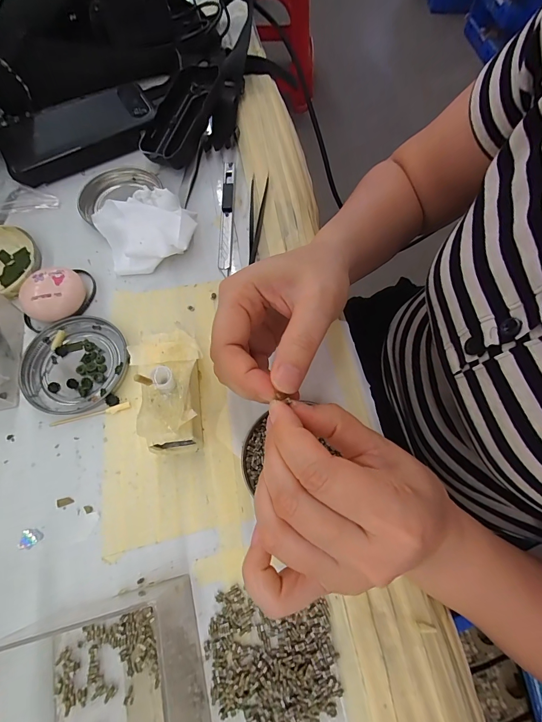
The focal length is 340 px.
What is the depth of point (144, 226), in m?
0.290
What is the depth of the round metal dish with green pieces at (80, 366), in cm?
26.5
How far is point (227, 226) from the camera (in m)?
0.319
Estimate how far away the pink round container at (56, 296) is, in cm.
27.8
